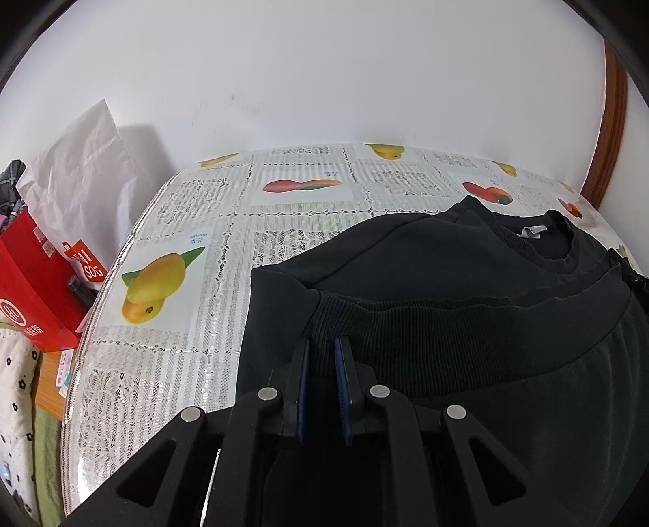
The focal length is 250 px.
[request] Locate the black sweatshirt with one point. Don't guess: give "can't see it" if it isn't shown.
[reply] [426, 263]
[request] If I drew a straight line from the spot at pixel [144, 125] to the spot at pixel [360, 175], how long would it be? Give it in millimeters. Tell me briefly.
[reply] I'd say 347 millimetres.
